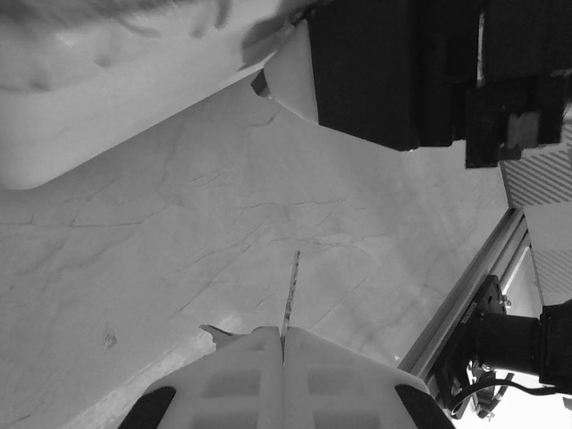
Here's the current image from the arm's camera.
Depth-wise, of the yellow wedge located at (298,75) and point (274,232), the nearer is the yellow wedge located at (298,75).
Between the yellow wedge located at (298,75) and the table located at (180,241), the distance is 10cm.
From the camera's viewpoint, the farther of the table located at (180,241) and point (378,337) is point (378,337).
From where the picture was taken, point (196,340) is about 19cm away.
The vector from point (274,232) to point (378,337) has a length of 14cm.
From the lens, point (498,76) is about 8cm away.
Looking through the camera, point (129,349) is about 16cm away.
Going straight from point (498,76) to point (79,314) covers 17cm.
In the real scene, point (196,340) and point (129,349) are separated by 4cm, point to point.
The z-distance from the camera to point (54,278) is 15cm.
